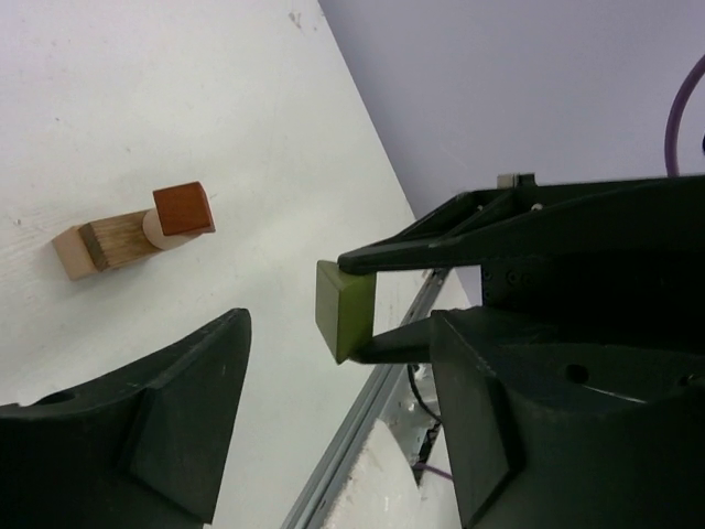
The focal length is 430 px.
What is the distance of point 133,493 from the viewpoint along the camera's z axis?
0.237 feet

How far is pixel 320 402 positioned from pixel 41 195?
1.025 ft

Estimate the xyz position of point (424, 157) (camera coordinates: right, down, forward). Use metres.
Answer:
(0.113, -0.193, 0.749)

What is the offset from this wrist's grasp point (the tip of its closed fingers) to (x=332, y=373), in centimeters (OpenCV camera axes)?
(-2.3, 9.5, 34.0)

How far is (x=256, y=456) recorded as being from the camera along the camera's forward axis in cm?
37.6

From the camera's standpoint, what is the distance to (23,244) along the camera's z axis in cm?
26.2

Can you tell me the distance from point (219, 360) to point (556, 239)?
11.8 cm

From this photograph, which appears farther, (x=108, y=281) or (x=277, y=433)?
(x=277, y=433)

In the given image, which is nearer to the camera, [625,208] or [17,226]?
[625,208]

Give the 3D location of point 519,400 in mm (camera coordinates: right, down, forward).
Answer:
(26, 22, 70)

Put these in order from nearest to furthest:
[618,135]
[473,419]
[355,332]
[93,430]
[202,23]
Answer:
1. [93,430]
2. [473,419]
3. [355,332]
4. [202,23]
5. [618,135]

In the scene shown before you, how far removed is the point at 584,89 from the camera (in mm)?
621

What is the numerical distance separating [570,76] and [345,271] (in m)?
0.61

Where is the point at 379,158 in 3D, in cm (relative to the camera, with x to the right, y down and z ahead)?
(3.4, -18.8, 73.6)

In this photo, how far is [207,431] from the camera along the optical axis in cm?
10.7

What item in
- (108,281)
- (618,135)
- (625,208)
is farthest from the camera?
(618,135)

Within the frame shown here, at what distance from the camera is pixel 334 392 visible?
48.3cm

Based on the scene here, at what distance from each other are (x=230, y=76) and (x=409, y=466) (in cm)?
51.8

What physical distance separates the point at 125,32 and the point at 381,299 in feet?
1.39

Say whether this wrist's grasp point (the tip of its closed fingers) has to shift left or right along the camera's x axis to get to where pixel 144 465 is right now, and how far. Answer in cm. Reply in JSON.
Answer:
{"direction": "left", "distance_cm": 3.0}

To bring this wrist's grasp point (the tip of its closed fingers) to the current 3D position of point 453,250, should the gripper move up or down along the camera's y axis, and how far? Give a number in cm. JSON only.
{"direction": "up", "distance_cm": 3.1}

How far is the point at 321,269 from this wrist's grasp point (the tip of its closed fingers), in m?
0.05

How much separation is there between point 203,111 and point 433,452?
53.1cm

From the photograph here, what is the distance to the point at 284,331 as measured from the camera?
1.461 feet

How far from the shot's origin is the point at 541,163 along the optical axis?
690 mm

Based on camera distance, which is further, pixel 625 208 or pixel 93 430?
pixel 625 208

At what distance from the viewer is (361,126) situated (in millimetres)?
707
